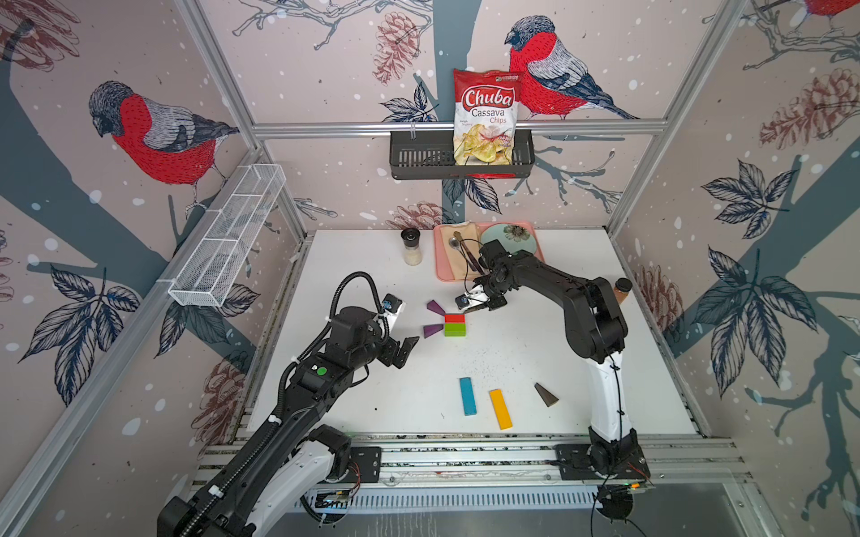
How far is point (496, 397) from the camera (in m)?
0.848
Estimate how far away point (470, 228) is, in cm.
122.0
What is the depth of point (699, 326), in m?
0.868
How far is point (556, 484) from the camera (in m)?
0.725
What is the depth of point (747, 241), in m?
0.722
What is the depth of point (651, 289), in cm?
106.2
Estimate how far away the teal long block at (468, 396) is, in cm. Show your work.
Opposite edges: (465, 376), (471, 415)
Real size ≈ 9.6 cm
Size in pixels = sqrt((471 - 465)^2 + (415 - 376)^2) = 39 px
Focal length ≈ 330 px
Distance = focal length * real size / size in pixels = 330 * 9.6 / 39 = 81.2 cm
